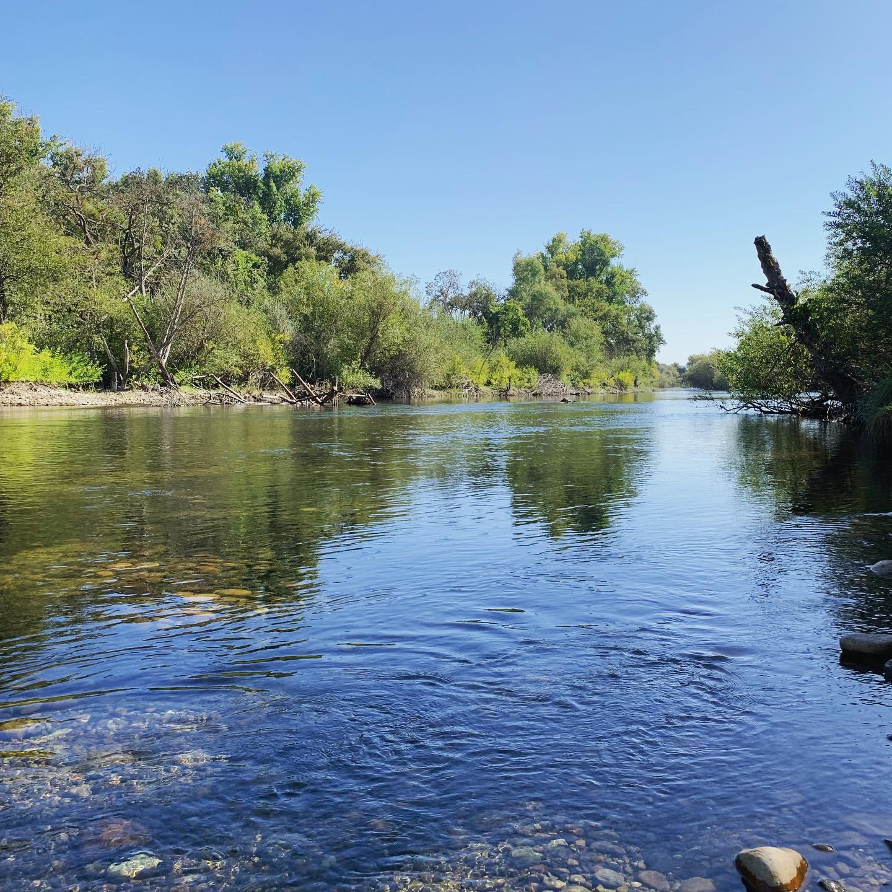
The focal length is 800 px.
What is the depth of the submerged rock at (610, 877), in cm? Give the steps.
Edge pixels: (593, 874), (624, 883)
Physical size: about 16.3 cm
Size in pixels = sqrt((624 - 593)^2 + (883 - 874)^2) = 32 px
Distance from the camera = focal length * physical size / size in pixels = 800 * 16.3 / 32 = 407.5 cm
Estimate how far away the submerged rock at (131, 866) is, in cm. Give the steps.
Edge pixels: (112, 874), (156, 857)
Physical size: about 23.9 cm
Size in pixels = sqrt((156 - 112)^2 + (874 - 857)^2) = 47 px
Distance from the camera = focal length * physical size / size in pixels = 800 * 23.9 / 47 = 406.8 cm
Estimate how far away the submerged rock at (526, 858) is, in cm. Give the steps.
Edge pixels: (509, 857), (542, 857)
Physical size: about 17.3 cm
Size in pixels = 542 - 509 = 33 px
Distance from the camera = focal length * physical size / size in pixels = 800 * 17.3 / 33 = 419.4 cm
